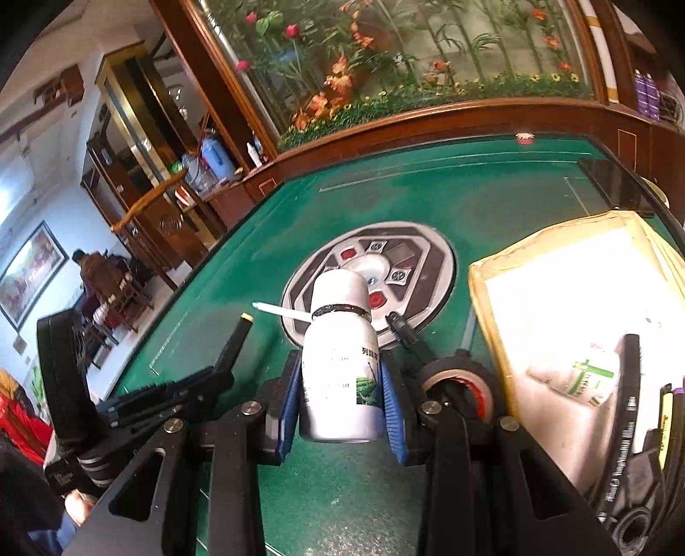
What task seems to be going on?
A gripper is holding a white bottle, seemingly to pick it up or put it away.
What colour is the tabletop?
Dark green
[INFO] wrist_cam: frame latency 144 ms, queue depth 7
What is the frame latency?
The frame latency is 144 ms.
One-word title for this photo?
Grasping
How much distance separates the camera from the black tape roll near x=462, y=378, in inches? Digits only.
5.0
